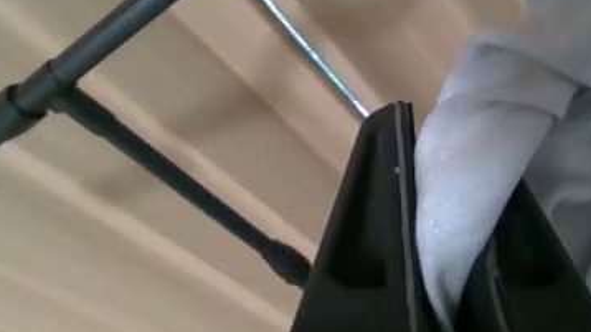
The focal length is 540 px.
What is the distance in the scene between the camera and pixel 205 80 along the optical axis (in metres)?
0.642

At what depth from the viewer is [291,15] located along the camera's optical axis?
578mm

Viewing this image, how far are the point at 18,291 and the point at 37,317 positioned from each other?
0.229 ft

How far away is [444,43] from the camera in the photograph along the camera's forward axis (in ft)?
2.046

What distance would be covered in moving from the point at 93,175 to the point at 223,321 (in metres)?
0.383

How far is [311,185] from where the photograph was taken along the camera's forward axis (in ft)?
2.561

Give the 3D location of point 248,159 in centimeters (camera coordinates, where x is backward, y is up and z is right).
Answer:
(-73.6, 1.0, -5.9)

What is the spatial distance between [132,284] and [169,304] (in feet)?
0.251

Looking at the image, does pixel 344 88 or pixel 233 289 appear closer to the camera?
pixel 344 88

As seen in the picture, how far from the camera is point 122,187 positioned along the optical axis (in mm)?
755

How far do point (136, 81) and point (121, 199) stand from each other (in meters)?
0.196

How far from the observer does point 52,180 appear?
28.88 inches

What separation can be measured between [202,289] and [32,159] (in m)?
0.339

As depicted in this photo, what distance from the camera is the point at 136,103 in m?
0.658

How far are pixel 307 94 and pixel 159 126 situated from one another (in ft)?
0.608

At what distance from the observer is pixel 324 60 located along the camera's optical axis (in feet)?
2.031

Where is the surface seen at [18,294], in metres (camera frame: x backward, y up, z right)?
(-0.878, -0.192, -0.407)

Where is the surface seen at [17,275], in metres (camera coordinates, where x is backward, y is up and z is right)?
(-0.851, -0.157, -0.398)

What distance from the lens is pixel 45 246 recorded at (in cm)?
82.0

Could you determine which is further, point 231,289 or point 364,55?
point 231,289
